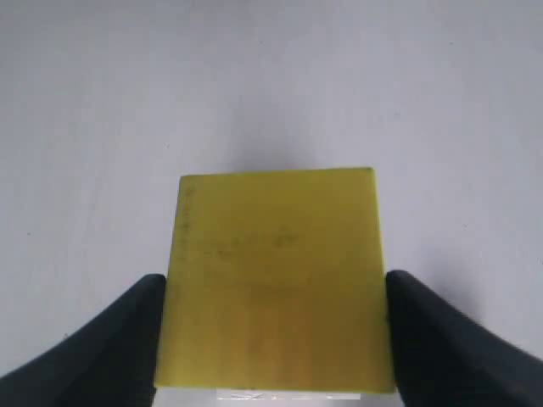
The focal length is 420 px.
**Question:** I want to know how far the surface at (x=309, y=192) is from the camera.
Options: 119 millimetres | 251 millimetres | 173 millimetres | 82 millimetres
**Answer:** 119 millimetres

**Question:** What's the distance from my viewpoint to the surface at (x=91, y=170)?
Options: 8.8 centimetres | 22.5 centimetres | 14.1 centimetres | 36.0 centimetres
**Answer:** 36.0 centimetres

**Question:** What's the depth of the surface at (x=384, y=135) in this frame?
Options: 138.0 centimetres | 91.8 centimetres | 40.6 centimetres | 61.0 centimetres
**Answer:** 40.6 centimetres

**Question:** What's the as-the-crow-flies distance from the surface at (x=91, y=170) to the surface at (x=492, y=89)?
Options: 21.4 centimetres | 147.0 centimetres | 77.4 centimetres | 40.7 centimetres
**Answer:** 40.7 centimetres

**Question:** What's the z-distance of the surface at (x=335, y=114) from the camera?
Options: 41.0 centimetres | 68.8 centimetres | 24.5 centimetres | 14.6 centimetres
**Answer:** 41.0 centimetres

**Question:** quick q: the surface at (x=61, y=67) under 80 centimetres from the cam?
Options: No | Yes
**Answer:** Yes

